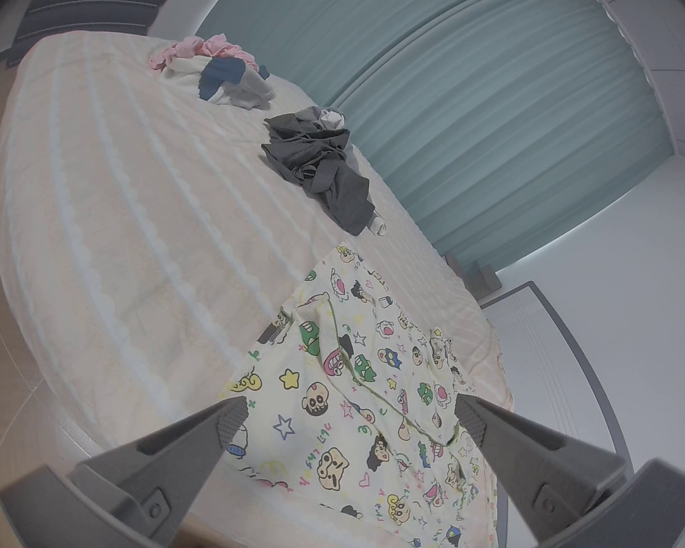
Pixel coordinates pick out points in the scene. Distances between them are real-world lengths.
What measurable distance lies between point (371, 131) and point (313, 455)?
5.458 feet

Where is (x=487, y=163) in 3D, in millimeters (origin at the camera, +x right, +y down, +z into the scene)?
(961, -761, 1226)

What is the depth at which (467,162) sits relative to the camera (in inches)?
49.94

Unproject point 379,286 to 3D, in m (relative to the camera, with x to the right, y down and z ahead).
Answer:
(0.080, 0.027, 0.470)

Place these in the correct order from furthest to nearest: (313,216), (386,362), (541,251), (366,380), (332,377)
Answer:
(541,251) → (313,216) → (386,362) → (366,380) → (332,377)

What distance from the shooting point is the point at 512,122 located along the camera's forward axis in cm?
102.8

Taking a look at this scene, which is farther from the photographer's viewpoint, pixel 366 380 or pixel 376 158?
pixel 376 158

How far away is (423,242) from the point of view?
116.6 cm

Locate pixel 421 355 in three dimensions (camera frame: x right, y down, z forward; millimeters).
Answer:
(179, 181, 455)

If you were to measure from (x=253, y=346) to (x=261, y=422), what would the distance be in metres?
0.080

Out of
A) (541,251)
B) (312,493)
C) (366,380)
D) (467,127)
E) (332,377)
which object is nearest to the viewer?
(312,493)

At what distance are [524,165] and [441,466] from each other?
5.715ft

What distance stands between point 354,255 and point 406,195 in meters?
1.250

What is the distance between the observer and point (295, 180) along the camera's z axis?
46.5 centimetres

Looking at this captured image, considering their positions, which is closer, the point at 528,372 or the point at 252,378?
the point at 252,378

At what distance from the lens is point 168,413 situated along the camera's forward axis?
129 mm

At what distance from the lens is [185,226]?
231 millimetres

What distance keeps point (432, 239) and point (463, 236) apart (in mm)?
245

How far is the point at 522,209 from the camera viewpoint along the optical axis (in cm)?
128.7

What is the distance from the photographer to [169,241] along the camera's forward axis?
0.207 m

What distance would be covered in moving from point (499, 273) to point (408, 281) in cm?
136.5

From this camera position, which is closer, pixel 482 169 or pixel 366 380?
pixel 366 380

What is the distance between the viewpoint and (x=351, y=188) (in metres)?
0.499
